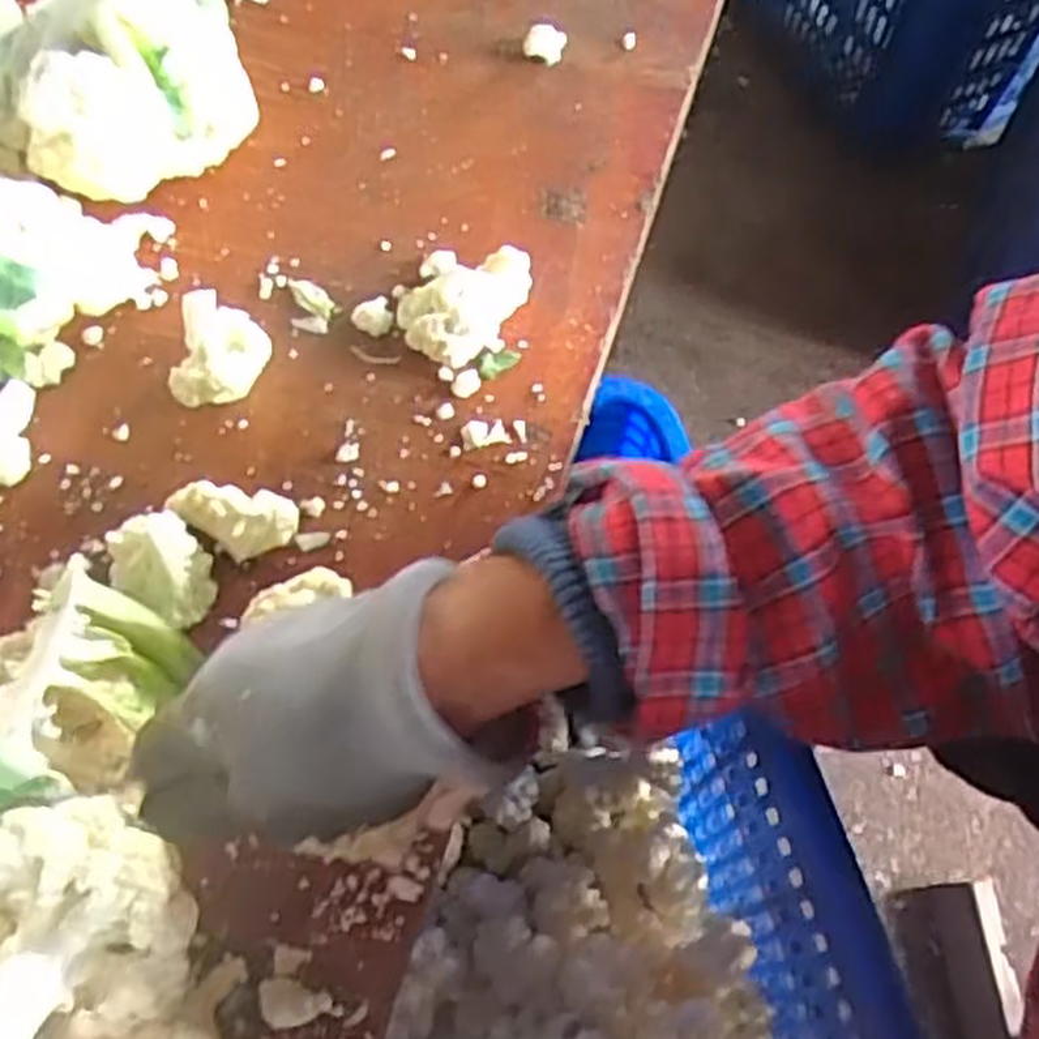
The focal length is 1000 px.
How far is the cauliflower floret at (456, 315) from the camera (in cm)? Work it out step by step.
Endpoints: (397, 301), (526, 301)
Physical size ≈ 6.3 cm
Apparent size = 526 - 397 = 129 px
Distance from the camera = focal length × physical size / apparent size = 1000 × 6.3 / 129 = 48.8 cm
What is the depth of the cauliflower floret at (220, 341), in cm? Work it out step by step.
Endpoints: (211, 289), (211, 405)
Physical size ≈ 5.4 cm
Apparent size = 405 - 289 = 116 px
Distance from the camera = focal length × physical size / apparent size = 1000 × 5.4 / 116 = 46.6 cm
